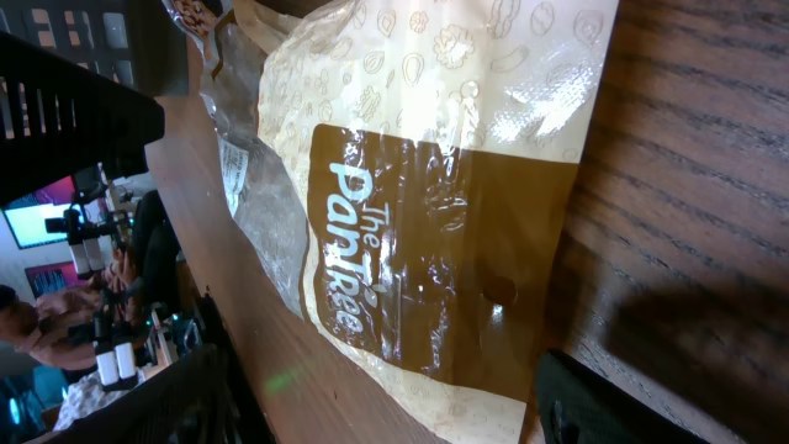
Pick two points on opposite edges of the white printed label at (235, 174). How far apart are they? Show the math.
Physical size: about 3.0 cm
Opposite edges: (234, 146), (237, 208)
Size in the image = sqrt((237 - 234)^2 + (208 - 146)^2) = 62 px
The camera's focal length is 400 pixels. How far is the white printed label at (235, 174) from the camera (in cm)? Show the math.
Depth = focal length * physical size / size in the image = 400 * 3.0 / 62 = 19.4 cm
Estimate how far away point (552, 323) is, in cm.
10.9
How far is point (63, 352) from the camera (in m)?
1.472
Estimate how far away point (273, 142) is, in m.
0.140
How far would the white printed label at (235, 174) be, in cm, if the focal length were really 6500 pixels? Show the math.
Depth = focal length * physical size / size in the image = 6500 * 3.0 / 62 = 314.5 cm
